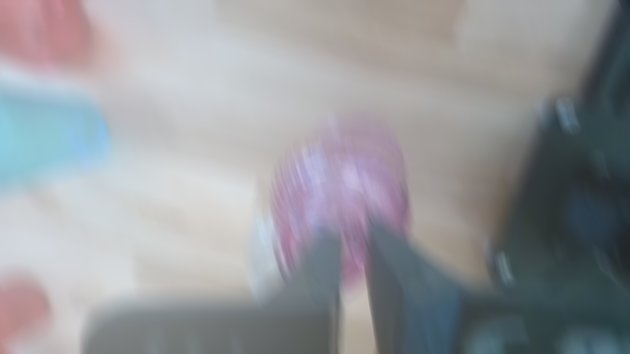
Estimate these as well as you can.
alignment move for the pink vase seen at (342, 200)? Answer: 0.004 m to the left; 0.010 m up.
